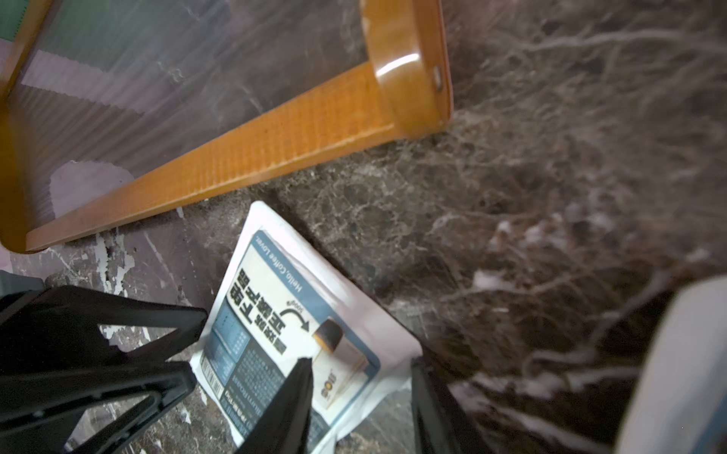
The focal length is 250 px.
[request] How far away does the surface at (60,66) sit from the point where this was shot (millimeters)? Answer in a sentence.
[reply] It's about 249 millimetres away.
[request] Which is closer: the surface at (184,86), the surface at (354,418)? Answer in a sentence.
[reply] The surface at (354,418) is closer.
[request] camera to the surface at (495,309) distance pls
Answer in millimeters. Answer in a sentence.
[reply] I'd say 84 millimetres.
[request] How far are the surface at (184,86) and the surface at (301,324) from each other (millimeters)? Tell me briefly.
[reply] roughly 149 millimetres
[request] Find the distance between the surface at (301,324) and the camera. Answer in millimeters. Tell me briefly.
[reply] Around 117 millimetres.
